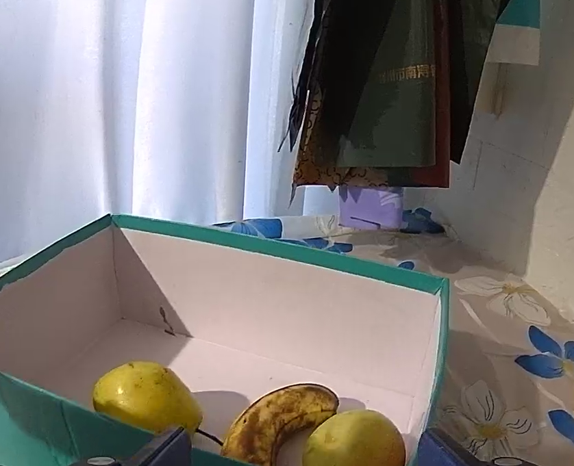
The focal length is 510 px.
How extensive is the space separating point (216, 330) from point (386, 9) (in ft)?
1.020

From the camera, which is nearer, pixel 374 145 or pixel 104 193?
pixel 374 145

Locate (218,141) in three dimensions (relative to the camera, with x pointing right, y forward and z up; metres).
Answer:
(-0.088, 0.654, 0.119)

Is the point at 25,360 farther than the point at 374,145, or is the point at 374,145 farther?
the point at 374,145

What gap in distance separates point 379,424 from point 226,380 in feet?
0.504

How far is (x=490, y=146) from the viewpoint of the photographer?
604 mm

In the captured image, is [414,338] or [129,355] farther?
[129,355]

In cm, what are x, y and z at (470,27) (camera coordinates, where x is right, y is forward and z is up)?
(15.5, 40.1, 18.5)

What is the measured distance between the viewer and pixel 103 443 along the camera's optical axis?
0.210 meters

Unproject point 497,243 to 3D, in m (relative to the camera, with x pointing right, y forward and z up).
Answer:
(0.266, 0.610, -0.007)

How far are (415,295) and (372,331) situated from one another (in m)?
0.046

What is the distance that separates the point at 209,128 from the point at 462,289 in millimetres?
366

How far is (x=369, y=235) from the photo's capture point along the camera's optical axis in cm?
67.4

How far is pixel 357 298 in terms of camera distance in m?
0.372

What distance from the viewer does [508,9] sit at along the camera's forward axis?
43.0 cm

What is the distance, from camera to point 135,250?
42.9 cm

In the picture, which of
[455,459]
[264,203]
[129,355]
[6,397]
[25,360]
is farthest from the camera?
[264,203]

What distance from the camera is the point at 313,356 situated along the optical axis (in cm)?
40.3

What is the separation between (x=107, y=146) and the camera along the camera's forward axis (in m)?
0.614

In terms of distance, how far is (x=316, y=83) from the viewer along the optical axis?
444mm

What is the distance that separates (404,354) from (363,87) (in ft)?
0.776

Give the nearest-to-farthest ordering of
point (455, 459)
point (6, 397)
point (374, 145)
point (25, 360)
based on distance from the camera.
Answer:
point (455, 459), point (6, 397), point (25, 360), point (374, 145)

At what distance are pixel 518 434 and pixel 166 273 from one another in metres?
0.318
